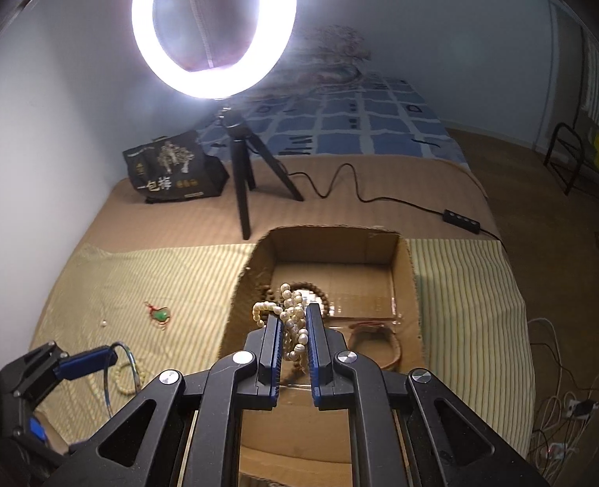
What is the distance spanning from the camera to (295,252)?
0.304 metres

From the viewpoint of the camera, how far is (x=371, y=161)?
463 millimetres

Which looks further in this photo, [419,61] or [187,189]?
[419,61]

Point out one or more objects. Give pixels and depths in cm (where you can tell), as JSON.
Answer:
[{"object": "white pearl strand", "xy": [290, 315]}, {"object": "shallow cardboard box", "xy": [331, 242], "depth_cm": 28.6}]

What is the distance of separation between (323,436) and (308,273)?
19.4cm

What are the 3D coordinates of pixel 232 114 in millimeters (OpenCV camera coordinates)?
(-91, -177, 287)

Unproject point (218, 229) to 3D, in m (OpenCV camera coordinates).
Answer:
(-0.140, -0.025, 0.401)

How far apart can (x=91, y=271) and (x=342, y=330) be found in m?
0.517

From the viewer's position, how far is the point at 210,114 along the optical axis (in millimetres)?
986

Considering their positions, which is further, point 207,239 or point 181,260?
point 207,239

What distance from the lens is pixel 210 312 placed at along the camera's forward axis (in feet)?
0.961

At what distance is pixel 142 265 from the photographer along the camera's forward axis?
36.8 cm

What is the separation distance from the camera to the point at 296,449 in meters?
0.170

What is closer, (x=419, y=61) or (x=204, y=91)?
(x=204, y=91)

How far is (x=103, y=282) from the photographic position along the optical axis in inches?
13.98

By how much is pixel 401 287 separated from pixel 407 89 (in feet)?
3.637

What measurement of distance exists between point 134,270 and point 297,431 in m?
0.373

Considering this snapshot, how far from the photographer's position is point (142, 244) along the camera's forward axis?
410 mm
